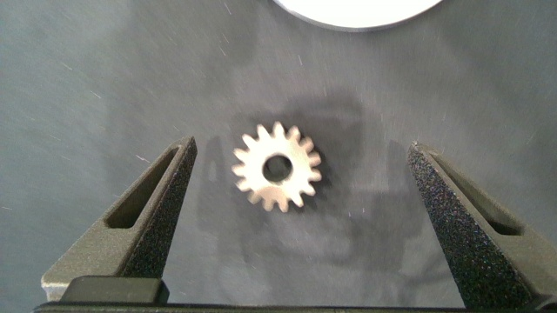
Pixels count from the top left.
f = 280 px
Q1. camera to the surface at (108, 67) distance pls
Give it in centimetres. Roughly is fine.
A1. Estimated at 15 centimetres.

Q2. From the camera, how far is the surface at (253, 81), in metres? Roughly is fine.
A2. Depth: 0.15 metres.

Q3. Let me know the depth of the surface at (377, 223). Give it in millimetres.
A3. Its depth is about 164 millimetres.

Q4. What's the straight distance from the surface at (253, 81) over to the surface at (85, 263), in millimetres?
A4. Straight line: 115 millimetres.

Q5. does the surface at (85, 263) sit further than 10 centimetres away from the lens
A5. no

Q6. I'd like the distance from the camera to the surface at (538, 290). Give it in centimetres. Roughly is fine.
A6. Close to 6 centimetres.

